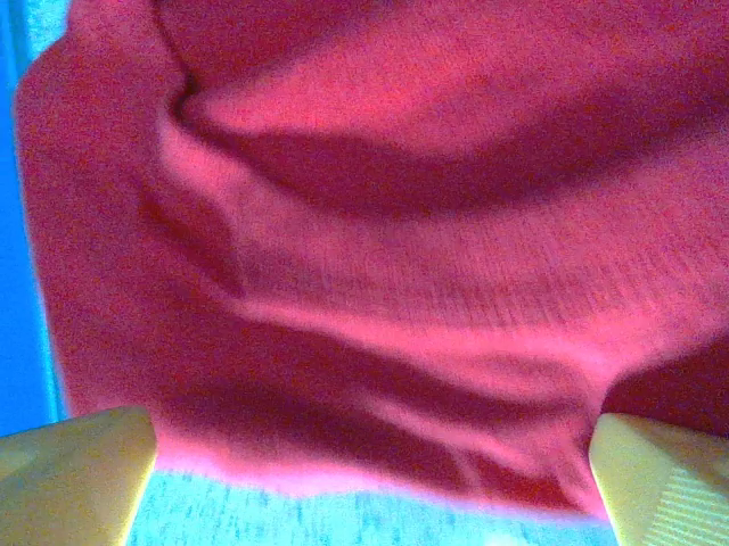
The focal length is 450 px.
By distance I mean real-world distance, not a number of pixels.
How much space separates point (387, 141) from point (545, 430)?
0.074m

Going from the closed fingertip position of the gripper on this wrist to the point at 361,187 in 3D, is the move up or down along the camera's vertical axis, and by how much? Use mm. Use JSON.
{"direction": "up", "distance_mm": 54}

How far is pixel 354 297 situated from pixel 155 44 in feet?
0.300

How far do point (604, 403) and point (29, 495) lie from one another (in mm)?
101

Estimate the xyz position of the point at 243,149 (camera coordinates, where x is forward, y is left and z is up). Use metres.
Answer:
(0.114, 0.031, 0.032)

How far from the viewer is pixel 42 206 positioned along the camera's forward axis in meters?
0.137

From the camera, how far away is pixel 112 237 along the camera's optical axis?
130mm

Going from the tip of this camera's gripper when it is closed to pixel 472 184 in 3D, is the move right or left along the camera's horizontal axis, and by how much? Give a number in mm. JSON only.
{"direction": "right", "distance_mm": 22}

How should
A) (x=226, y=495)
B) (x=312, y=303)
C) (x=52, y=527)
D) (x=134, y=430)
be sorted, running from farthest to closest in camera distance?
(x=226, y=495) > (x=312, y=303) > (x=134, y=430) > (x=52, y=527)

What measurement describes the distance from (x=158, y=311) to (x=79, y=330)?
0.027 meters

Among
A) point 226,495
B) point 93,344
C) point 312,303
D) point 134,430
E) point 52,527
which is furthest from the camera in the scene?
point 226,495

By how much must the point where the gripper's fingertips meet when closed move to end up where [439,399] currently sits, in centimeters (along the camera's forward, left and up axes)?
(1.1, -1.6, 0.4)

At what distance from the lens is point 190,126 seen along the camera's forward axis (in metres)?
0.118

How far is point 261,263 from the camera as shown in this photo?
0.113 meters

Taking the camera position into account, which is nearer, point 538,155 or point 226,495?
point 538,155

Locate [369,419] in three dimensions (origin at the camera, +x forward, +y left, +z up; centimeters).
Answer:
(11.0, -0.1, -3.7)

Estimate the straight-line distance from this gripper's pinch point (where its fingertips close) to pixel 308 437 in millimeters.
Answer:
25

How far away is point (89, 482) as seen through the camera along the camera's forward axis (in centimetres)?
7.4

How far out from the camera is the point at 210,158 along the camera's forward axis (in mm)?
115

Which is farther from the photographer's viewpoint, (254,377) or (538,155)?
(254,377)

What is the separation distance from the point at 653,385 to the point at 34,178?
0.581 feet

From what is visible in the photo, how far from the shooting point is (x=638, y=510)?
78 mm

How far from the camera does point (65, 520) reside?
0.227ft

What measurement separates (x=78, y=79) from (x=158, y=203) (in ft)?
0.159

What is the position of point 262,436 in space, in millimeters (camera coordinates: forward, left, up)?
(113, 26, -42)

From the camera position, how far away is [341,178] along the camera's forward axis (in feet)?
0.350
